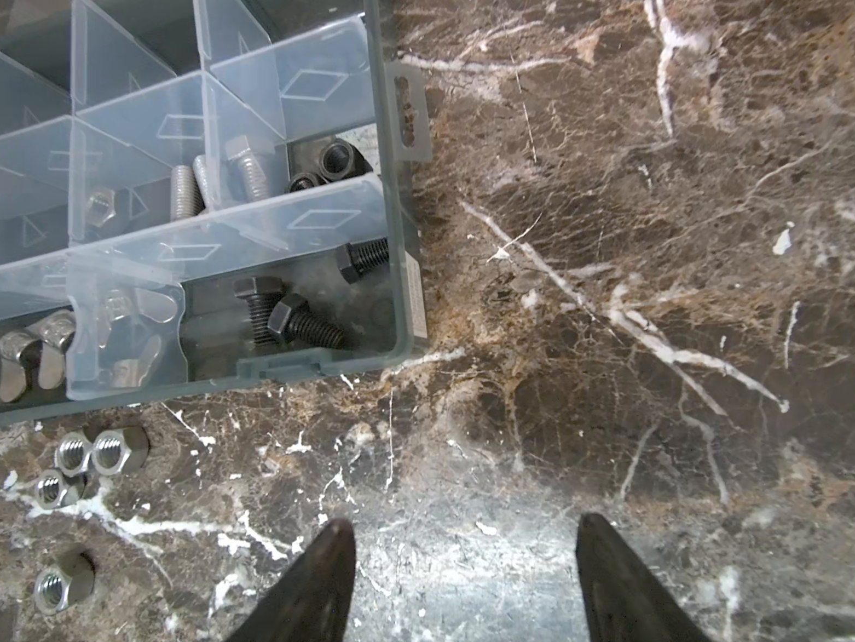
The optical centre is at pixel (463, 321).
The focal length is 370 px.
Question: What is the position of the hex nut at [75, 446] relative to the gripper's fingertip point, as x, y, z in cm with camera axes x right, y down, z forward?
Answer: (-22.8, 1.5, 12.1)

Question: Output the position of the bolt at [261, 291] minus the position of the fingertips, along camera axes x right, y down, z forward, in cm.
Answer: (-10.2, -6.6, 9.1)

